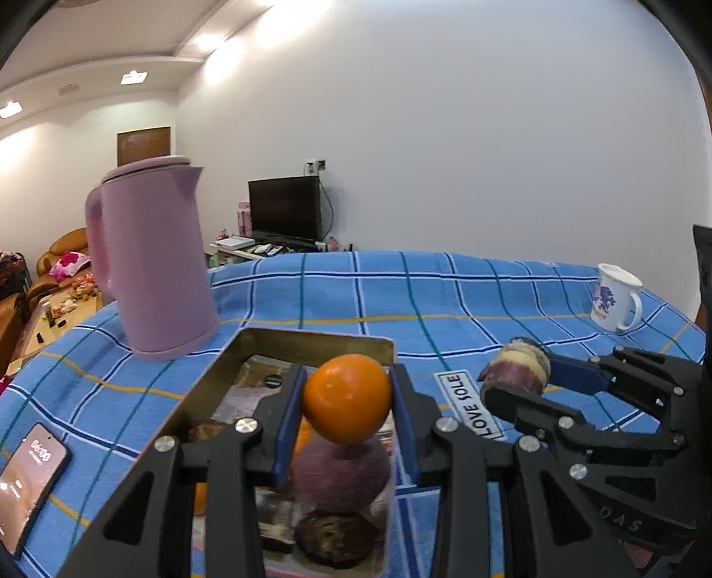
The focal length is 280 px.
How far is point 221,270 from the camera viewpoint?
1.385ft

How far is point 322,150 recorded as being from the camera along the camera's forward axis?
1742 mm

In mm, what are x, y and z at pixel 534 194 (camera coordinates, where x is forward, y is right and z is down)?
(1101, 870, -467)

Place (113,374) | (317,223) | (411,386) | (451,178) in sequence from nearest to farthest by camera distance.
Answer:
1. (411,386)
2. (113,374)
3. (451,178)
4. (317,223)

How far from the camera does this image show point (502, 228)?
49.33 inches

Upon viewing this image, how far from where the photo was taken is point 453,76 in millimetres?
1115

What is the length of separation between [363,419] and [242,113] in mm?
2859

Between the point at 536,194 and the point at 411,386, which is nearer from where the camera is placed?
the point at 411,386

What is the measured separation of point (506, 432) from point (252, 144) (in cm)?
262.0

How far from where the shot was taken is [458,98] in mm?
1151

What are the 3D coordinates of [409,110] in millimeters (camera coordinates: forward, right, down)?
(1327, 306, -1015)

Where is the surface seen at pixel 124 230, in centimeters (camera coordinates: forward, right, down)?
(21.3, -24.2, -6.6)

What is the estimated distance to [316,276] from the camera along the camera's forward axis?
40.3cm

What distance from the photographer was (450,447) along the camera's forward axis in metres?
0.067

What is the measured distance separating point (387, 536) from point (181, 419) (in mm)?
154

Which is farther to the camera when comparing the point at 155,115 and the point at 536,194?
the point at 155,115

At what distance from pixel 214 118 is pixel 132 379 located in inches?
127.71

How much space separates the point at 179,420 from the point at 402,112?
66.15 inches

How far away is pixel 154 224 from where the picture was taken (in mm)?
229

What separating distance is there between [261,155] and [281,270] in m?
2.147

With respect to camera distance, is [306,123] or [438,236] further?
[306,123]

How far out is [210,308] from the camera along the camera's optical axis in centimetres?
32.3

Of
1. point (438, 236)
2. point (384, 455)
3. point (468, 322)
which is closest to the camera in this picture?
point (384, 455)
